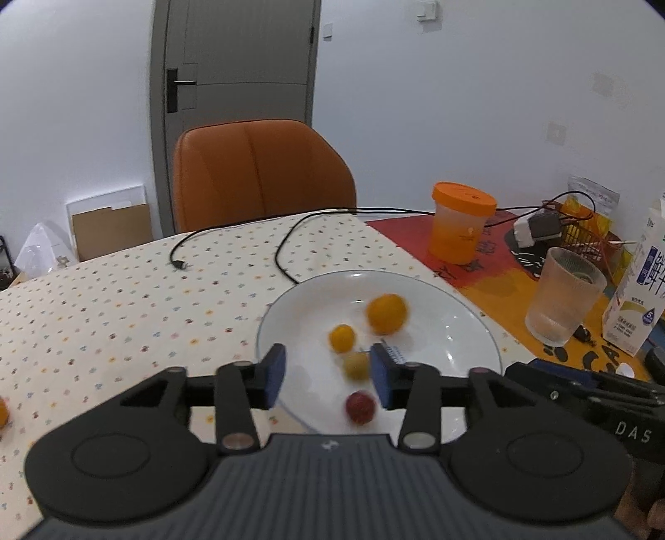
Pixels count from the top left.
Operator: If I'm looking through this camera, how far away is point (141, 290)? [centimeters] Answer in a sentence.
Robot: In camera coordinates, point (141, 290) has a depth of 33.0cm.
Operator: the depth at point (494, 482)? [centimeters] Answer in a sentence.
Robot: Point (494, 482) sits 4.4cm from the camera.
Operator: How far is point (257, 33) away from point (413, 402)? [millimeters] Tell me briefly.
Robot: Straight-line distance, point (257, 33) to point (413, 402): 1762mm.
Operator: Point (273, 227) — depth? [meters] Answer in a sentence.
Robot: Point (273, 227) is at a depth of 0.502m.
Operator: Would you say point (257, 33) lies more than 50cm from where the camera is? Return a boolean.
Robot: True
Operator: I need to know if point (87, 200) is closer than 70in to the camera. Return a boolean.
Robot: True
